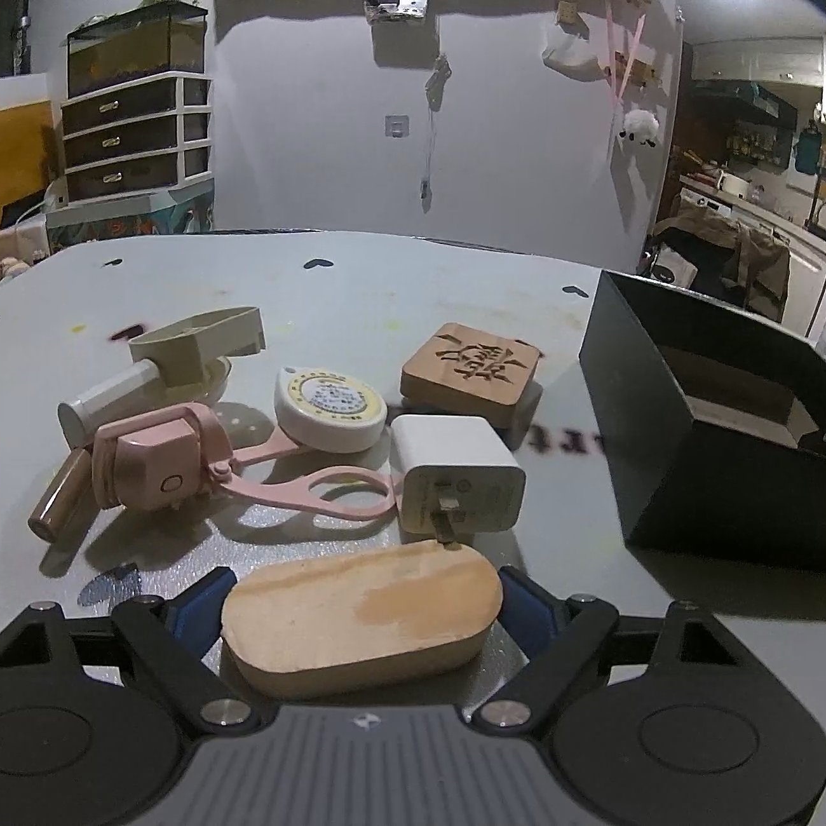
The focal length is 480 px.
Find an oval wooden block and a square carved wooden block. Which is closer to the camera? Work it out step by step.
Oval wooden block: at (406, 612), depth ≈ 13.0 cm
Square carved wooden block: at (467, 371), depth ≈ 24.1 cm
Comparison: 13.0 < 24.1
Closer: oval wooden block
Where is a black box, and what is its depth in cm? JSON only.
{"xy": [703, 394], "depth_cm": 27.5}
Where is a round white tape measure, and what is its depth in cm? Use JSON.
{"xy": [326, 411], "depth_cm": 20.2}
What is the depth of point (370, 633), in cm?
12.3
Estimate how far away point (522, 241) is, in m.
1.009
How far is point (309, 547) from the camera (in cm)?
17.8
